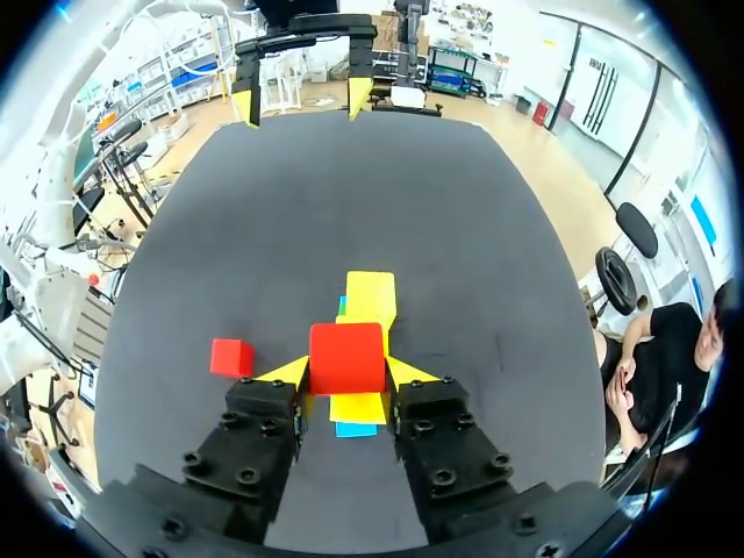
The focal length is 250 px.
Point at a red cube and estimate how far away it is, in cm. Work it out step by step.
Location: (347, 355)
Endpoints: (309, 359), (384, 359)
Apparent size = 384 - 309 = 75 px
Physical size ~ 3.1 cm
Distance from the camera = focal length * physical size / apparent size = 250 * 3.1 / 75 = 10.3 cm
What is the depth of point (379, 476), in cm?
15.2
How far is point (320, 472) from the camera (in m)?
0.15
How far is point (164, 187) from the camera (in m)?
1.60
